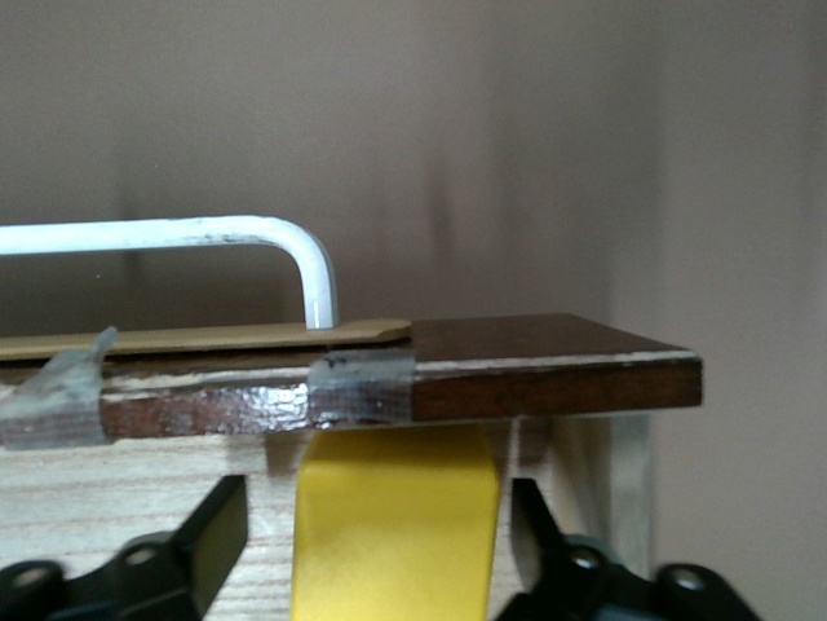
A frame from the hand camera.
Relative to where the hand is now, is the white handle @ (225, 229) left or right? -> Left
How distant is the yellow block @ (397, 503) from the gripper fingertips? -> 43 millimeters
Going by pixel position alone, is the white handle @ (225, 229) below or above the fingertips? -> Above
